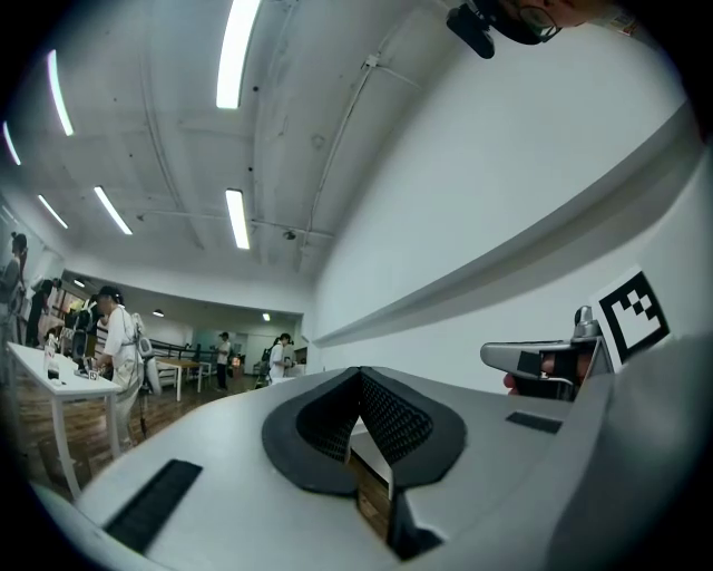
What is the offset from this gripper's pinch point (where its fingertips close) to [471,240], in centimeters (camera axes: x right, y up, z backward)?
(44.3, 22.9, -47.4)

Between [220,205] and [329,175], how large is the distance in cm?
198.3

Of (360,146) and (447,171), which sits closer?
(447,171)

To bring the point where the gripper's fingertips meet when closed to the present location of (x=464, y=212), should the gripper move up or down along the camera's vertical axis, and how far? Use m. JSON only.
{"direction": "up", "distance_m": 0.365}

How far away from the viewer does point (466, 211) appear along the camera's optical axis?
613 millimetres

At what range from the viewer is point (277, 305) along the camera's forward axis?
11.029ft

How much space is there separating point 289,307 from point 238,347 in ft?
9.199

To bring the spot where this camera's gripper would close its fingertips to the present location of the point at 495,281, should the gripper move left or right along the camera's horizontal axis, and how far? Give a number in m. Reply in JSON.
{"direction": "right", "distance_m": 0.587}

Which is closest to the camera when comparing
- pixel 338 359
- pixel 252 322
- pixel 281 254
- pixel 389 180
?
pixel 389 180

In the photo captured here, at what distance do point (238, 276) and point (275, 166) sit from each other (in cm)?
249.3

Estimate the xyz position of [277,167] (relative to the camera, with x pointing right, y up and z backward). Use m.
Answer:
(-1.006, 1.465, -1.747)

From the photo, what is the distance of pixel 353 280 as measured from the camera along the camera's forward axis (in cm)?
165.9

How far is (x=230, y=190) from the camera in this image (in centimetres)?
144.7

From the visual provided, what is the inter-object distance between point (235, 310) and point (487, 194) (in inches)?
244.97

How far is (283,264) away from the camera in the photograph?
3700mm

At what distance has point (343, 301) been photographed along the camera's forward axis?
72.14 inches

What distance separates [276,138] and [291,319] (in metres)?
4.958

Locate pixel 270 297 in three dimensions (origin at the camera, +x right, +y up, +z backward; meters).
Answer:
(-1.879, -0.272, -3.348)

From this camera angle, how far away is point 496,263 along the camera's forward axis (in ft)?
1.994

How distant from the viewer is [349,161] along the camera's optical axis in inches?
65.21

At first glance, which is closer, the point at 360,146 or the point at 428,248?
the point at 428,248

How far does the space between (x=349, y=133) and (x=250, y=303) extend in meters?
3.371

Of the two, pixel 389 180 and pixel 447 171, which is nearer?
pixel 447 171

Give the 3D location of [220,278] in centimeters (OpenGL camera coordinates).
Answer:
(-293.7, 13.3, -299.2)

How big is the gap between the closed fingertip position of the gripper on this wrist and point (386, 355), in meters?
1.272

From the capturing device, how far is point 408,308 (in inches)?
44.21

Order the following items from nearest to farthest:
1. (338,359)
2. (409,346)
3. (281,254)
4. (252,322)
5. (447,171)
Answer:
(447,171) < (409,346) < (338,359) < (281,254) < (252,322)
